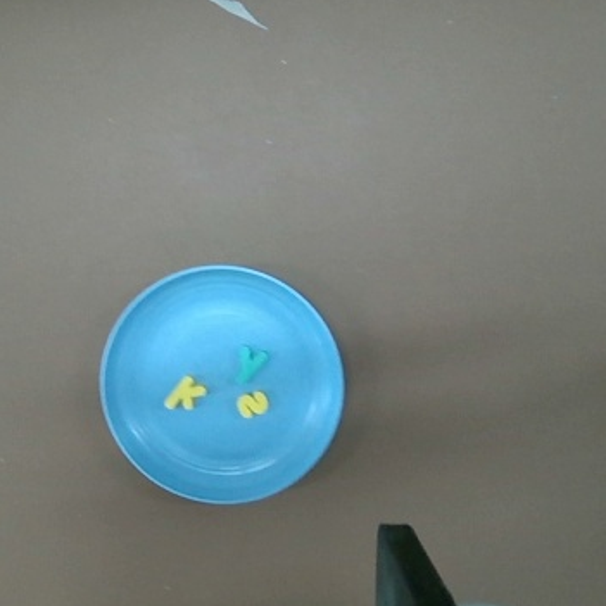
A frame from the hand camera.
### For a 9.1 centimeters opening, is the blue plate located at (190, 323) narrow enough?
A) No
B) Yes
A

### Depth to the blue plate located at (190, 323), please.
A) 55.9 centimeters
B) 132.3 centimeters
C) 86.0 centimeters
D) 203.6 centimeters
A

